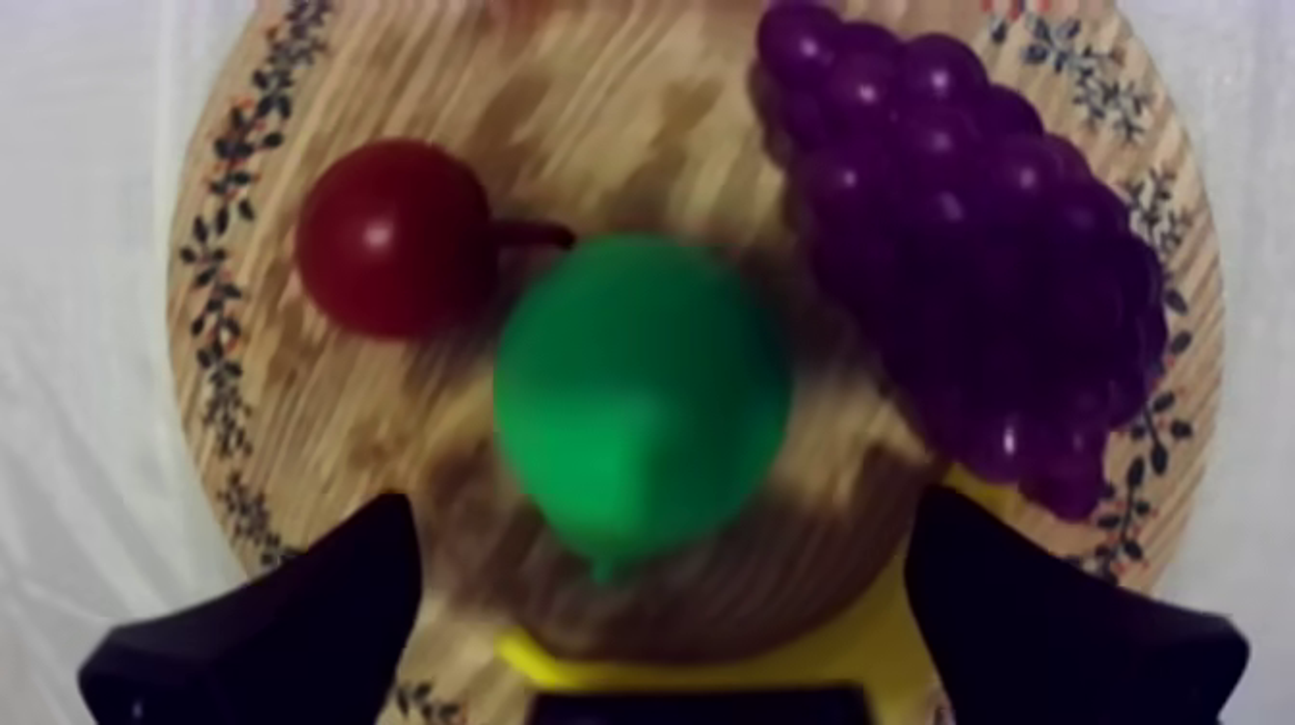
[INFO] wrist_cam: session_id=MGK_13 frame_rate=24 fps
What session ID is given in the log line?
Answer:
MGK_13
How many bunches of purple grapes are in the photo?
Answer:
There is one bunch of purple grapes.
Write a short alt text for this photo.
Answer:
A gripper reaches toward fruit-like objects in red, green and purple on a round, patterned wooden board.
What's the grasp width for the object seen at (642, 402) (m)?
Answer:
Roughly 0.062 m.
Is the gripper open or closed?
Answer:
The gripper is open, with its two dark fingers spread wide apart.
